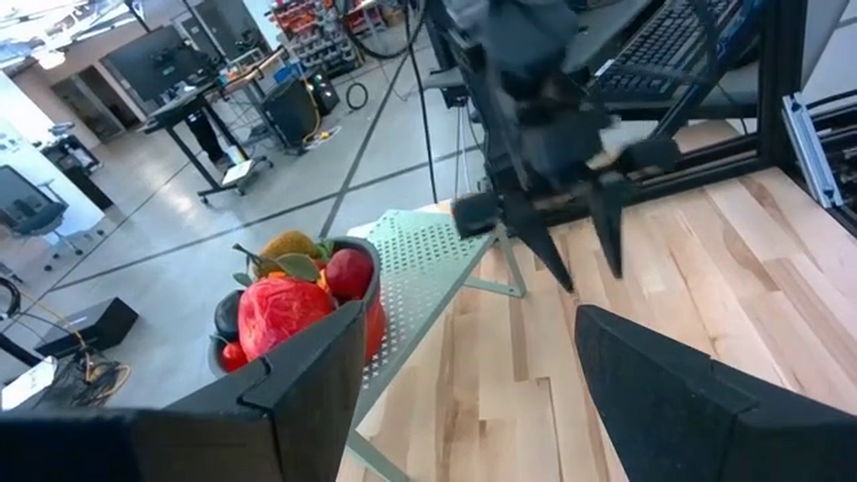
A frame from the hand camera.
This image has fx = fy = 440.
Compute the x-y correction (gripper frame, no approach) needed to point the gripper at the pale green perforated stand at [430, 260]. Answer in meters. Left: 0.01 m, then down: 0.15 m.
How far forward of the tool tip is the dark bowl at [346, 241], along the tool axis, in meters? 0.37 m.
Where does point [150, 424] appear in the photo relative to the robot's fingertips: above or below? Below.
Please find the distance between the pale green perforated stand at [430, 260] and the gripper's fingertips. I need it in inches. 17 in.
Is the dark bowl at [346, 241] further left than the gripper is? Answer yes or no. Yes.
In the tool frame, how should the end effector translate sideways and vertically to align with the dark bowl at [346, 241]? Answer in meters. Left: 0.11 m, then down: 0.11 m.
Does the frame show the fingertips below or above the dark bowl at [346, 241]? Below.
